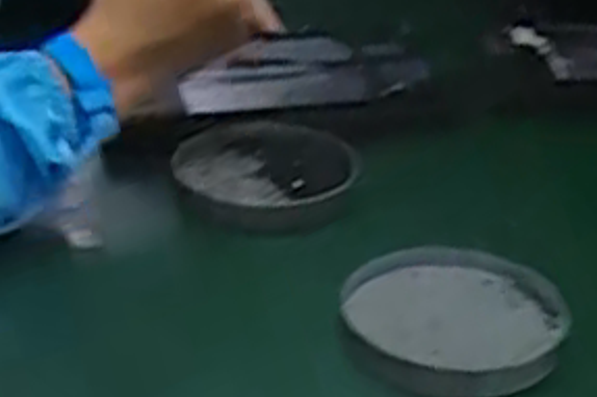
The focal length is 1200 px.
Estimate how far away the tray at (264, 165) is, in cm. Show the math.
Edges: (171, 165), (356, 165)
True size ≈ 12.2 cm
Size in the image = 356 - 171 = 185 px
Distance from the camera = focal length × true size / size in the image = 1200 × 12.2 / 185 = 79.1 cm
